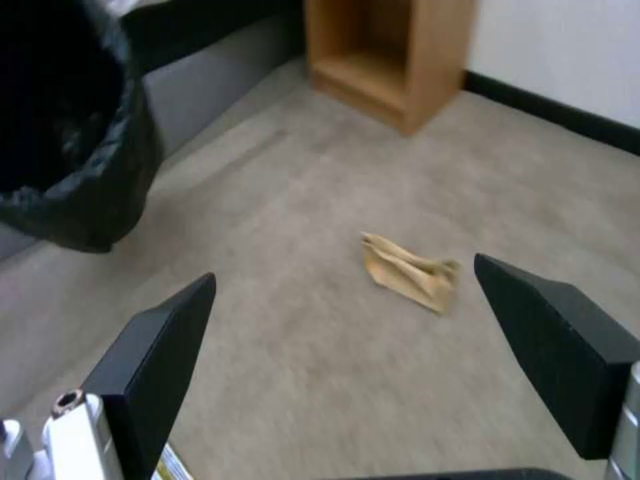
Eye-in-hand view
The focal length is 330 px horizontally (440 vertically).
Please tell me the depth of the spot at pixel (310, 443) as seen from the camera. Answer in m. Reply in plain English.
The camera sees the spot at pixel (310, 443) at a depth of 0.475 metres.

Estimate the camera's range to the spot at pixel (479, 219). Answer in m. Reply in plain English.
The camera sees the spot at pixel (479, 219) at a depth of 0.719 metres.

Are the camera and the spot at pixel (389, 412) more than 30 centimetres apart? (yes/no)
Yes.

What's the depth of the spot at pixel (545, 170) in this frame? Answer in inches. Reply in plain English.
From where the picture was taken, the spot at pixel (545, 170) is about 31.7 inches away.

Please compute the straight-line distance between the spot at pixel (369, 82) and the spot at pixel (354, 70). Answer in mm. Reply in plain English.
From the spot at pixel (369, 82) to the spot at pixel (354, 70) it is 81 millimetres.

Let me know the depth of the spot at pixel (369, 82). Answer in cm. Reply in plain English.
Measured from the camera, the spot at pixel (369, 82) is 97.6 centimetres away.

